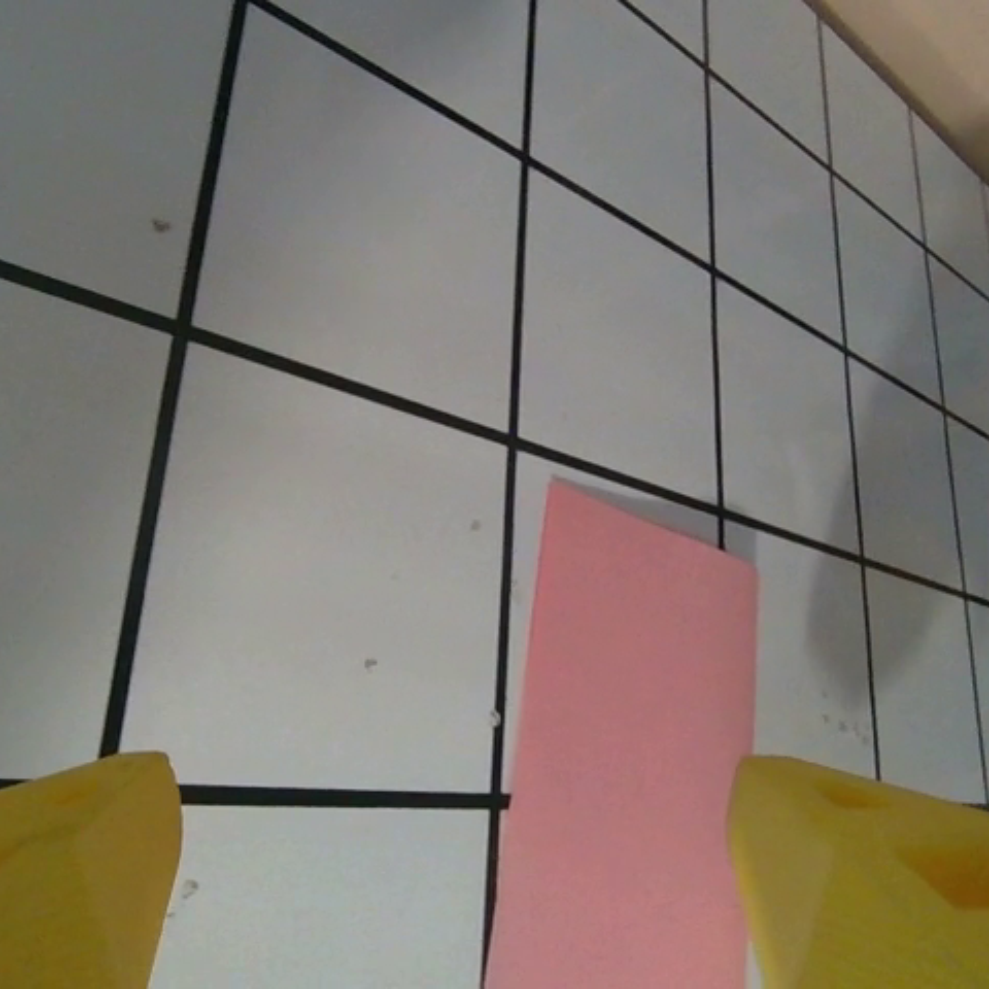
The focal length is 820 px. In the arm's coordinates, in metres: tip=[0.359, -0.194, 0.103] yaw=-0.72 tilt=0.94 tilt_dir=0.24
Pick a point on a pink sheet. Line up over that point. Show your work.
Pink sheet: at (619, 897)
Where the gripper would land: (166, 763)
Gap right in the image ~ 0.133 m
Gap up in the image ~ -0.041 m
Image right, in the arm's axes = (cos(yaw), sin(yaw)) = (cos(-0.72), sin(-0.72)) = (0.752, -0.659)
Image up, in the arm's axes = (-sin(yaw), cos(yaw)) = (0.659, 0.752)
Move = gap right * image right + gap up * image up = 0.133 * (0.752, -0.659) + (-0.041) * (0.659, 0.752) = (0.073, -0.118) m
Target = tip + move = (0.359, -0.194) + (0.073, -0.118) = (0.432, -0.312) m
Length of the move = sqrt(0.073**2 + (-0.118)**2) = 0.139 m
Already lined up (within 0.02 m)? 0.139 >= 0.02, so no
